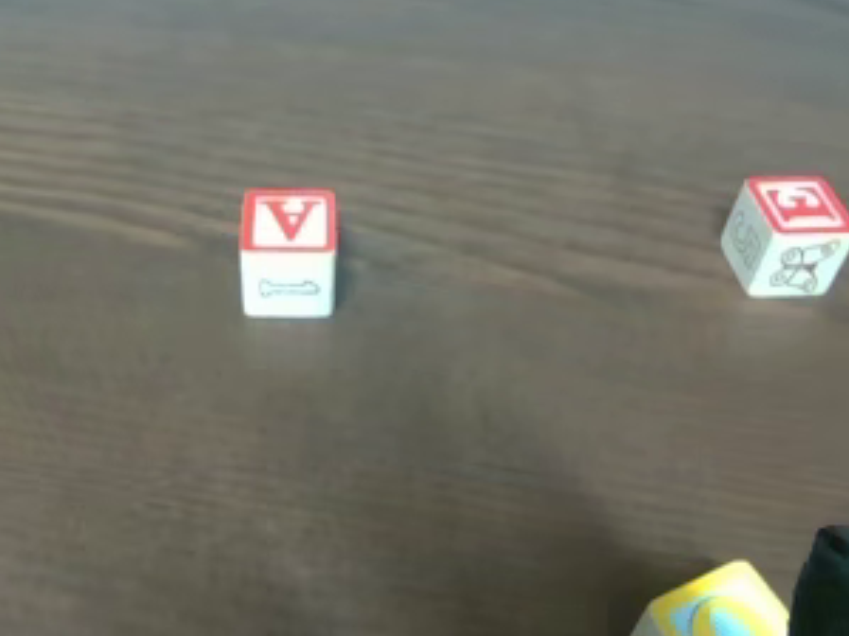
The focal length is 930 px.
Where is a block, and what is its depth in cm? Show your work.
Position in the image: (790, 231)
Edge pixels: (789, 177), (789, 296)
Size in pixels = 296 - 177 = 119 px
Actual size: about 4.2 cm
Depth = focal length * actual size / size in pixels = 930 * 4.2 / 119 = 32.8 cm
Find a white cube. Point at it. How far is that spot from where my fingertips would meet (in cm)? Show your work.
Where the fingertips would meet: at (355, 572), depth: about 9.5 cm
White cube: at (291, 214), depth: about 29.9 cm
Forward = object depth - fingertip depth = 29.9 - 9.5 = 20.4 cm
Right of the fingertips: about -2.3 cm
Down from the fingertips: about -4.4 cm
Distance = sqrt(forward^2 + right^2 + down^2) = sqrt(20.4^2 + (-2.3)^2 + (-4.4)^2) = 21.0 cm
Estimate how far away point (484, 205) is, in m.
0.35
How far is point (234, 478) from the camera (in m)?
0.26
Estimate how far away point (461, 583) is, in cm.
24.3
